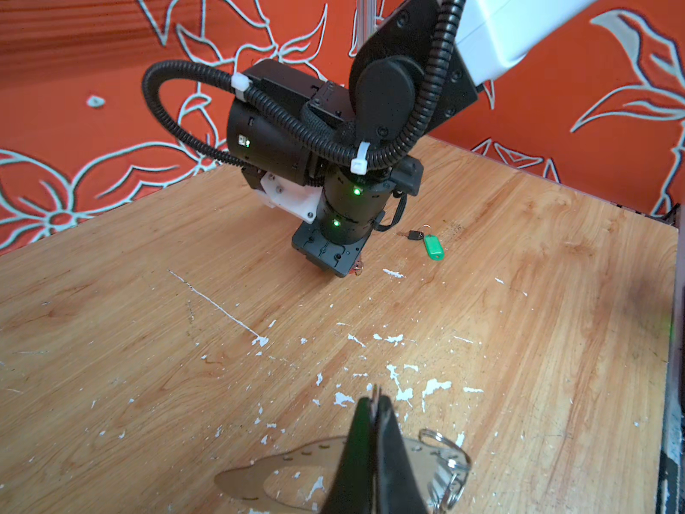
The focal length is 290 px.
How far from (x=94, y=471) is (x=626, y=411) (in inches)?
18.45

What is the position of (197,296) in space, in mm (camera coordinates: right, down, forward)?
(-175, 45, 374)

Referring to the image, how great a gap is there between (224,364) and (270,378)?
5.1 cm

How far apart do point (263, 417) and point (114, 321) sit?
0.213 metres

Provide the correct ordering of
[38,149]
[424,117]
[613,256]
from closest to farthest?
[424,117], [613,256], [38,149]

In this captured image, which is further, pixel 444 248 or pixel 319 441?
pixel 444 248

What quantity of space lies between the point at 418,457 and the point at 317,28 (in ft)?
2.508

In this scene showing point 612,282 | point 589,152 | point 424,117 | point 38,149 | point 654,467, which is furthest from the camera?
point 589,152

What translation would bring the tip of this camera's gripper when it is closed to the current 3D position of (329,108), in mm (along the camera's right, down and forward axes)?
(-18, -141, 96)

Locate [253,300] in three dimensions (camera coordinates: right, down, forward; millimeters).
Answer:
(-106, 49, 365)

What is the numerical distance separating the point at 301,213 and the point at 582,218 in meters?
0.463

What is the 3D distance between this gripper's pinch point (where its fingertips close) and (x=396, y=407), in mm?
199

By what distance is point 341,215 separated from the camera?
0.247 metres

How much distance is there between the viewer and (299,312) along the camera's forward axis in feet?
1.148

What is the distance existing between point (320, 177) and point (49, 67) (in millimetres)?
439

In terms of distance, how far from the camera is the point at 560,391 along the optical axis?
26.8cm

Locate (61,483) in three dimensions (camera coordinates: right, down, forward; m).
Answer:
(-0.218, 0.166, 0.256)

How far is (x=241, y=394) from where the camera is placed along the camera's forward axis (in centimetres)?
29.1

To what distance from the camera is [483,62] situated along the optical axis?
5.50 inches

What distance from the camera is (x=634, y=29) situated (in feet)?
1.340

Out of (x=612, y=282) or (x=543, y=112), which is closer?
(x=612, y=282)

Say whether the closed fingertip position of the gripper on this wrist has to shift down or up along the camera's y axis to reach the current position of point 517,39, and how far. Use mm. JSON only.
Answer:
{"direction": "up", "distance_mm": 149}

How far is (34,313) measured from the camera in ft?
1.218

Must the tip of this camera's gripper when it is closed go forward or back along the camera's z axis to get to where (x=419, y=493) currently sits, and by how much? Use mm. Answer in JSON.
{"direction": "back", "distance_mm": 35}

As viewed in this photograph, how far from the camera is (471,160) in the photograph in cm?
58.5

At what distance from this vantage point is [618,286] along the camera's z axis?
34.6 centimetres

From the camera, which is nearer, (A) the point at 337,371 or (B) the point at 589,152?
(A) the point at 337,371
